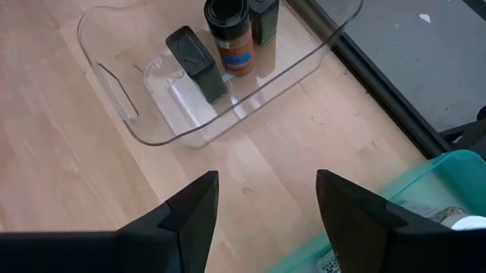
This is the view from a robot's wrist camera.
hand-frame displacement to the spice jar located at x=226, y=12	28 millimetres left; 86 millimetres up; 162 millimetres forward.
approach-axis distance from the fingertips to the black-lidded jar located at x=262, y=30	219 millimetres.
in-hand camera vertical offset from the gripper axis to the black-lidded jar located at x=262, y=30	73 millimetres up.
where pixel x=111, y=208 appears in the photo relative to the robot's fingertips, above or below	Below.
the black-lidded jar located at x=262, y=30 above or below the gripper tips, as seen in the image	Above.
